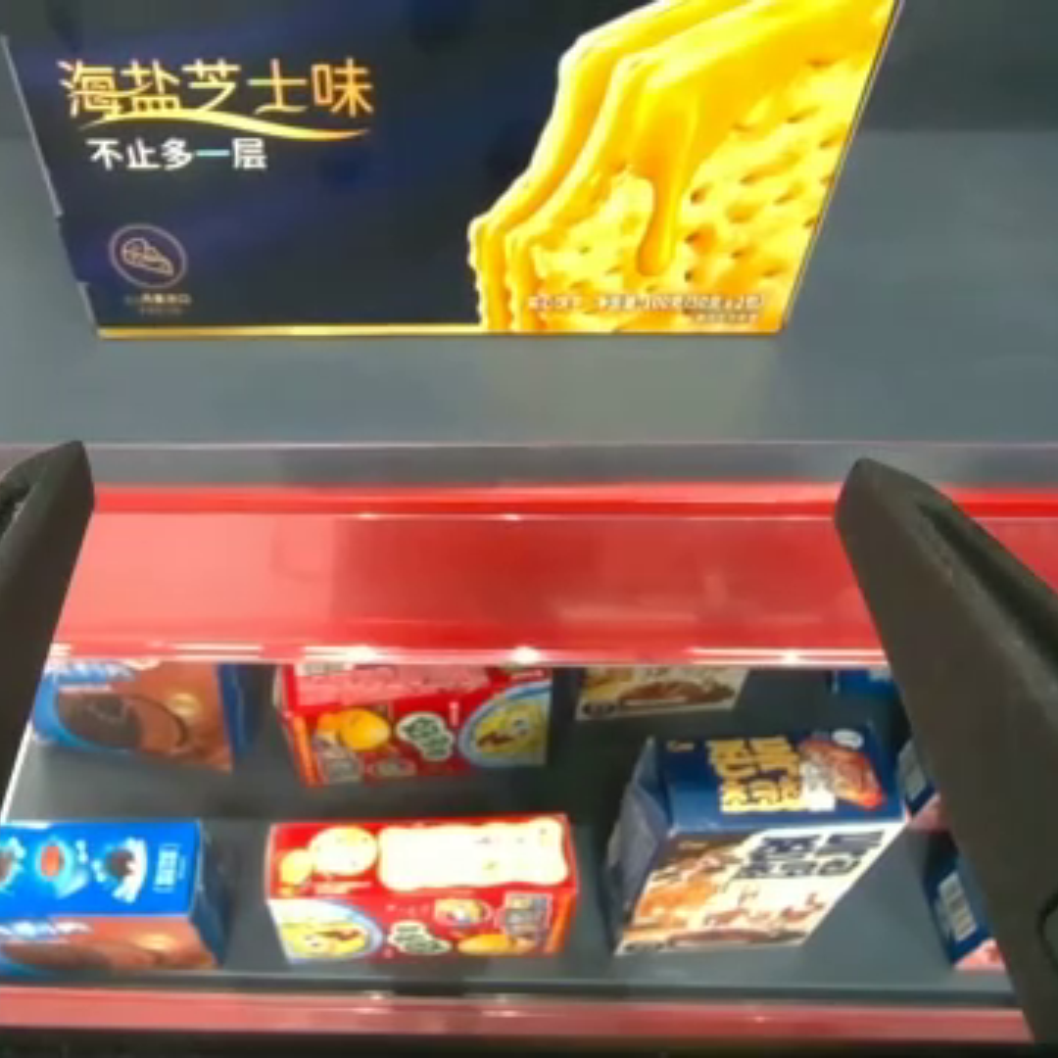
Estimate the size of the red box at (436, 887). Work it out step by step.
Physical span ≈ 14.7 cm
Edge pixels: (265, 894), (574, 883)
Apparent span = √((574 − 265)² + (894 − 883)²) = 309 px
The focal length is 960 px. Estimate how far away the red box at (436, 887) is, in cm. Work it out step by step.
Distance = focal length × physical span ÷ apparent span = 960 × 14.7 ÷ 309 = 45.7 cm
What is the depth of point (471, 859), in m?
0.462
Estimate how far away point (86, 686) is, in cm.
54.0
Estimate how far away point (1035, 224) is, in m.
0.244
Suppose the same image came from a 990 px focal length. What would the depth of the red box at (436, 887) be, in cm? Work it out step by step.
Distance = focal length × physical span ÷ apparent span = 990 × 14.7 ÷ 309 = 47.1 cm
